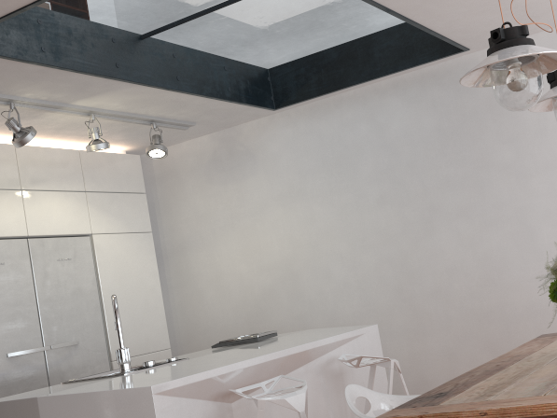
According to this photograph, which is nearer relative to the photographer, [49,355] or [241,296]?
[49,355]

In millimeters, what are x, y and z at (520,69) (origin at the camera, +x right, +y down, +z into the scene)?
(781, -451, 2643)

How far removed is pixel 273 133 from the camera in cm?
623

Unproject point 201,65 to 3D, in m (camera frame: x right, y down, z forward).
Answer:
(-0.50, -0.92, 5.40)

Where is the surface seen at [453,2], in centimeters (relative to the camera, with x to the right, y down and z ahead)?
(92, -109, 432)

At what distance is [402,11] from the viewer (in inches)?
171

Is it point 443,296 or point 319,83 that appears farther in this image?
point 319,83

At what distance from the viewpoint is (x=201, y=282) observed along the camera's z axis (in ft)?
21.7

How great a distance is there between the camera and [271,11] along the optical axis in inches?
194

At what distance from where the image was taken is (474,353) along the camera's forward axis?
538 centimetres

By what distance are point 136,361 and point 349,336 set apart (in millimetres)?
1934

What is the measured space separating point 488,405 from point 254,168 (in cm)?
421

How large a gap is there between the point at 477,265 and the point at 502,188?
0.53 meters

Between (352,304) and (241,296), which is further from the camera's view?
(241,296)

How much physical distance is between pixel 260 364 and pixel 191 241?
8.79 ft

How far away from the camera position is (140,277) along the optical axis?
632 centimetres

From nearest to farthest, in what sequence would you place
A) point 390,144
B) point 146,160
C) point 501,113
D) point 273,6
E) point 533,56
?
1. point 533,56
2. point 273,6
3. point 501,113
4. point 390,144
5. point 146,160

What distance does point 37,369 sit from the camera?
5.38 meters

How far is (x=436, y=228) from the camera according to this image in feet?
18.1

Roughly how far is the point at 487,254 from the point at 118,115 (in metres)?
2.57

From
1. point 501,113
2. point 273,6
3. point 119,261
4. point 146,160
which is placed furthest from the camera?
point 146,160

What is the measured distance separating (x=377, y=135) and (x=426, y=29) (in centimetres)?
120

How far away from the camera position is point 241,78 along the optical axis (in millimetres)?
5769
